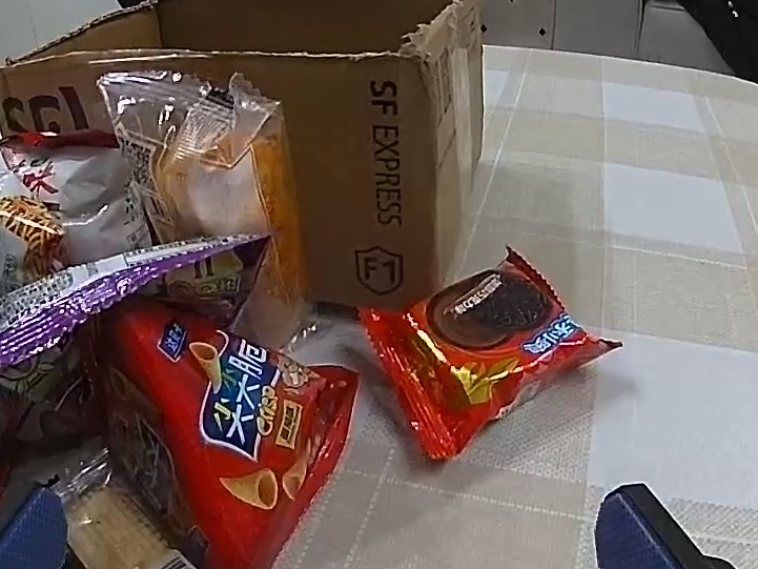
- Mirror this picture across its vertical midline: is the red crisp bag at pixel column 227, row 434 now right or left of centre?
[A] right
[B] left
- A
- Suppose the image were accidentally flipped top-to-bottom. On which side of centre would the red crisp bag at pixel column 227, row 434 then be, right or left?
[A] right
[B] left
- B
